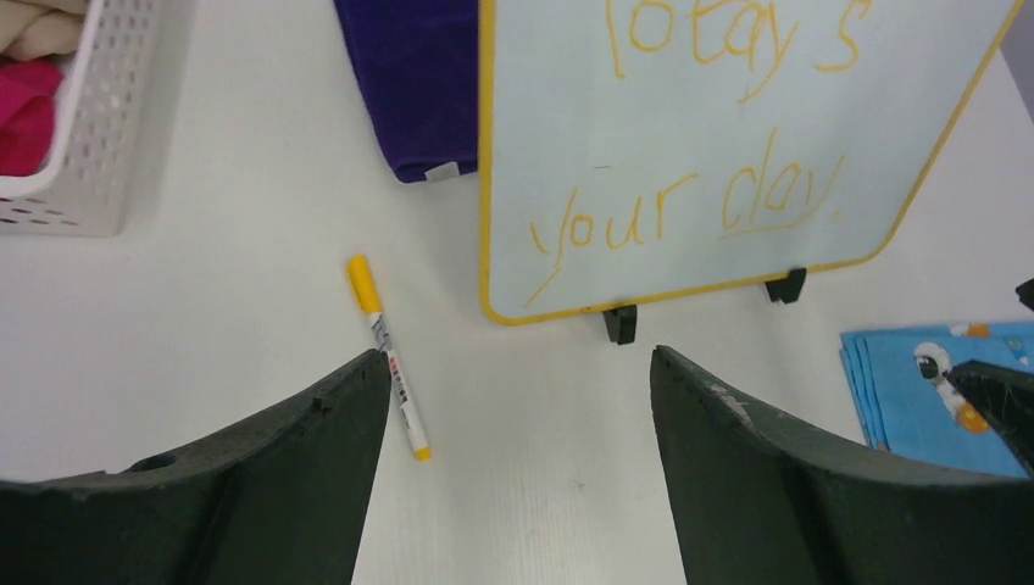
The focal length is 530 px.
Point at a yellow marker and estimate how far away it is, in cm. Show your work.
Position in the image: (360, 277)
Edge pixels: (353, 257), (423, 460)
Size in the image = sqrt((423 - 353)^2 + (460 - 257)^2) = 215 px
Actual size ≈ 14.0 cm
Depth = focal length * actual size / size in the image = 530 * 14.0 / 215 = 34.5 cm
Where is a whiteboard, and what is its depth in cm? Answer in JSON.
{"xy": [716, 131], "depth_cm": 30.8}
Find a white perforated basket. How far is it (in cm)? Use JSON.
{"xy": [66, 201], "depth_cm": 27.5}
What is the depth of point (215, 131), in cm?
36.5
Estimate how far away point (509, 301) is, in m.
0.334
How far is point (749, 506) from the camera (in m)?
0.082
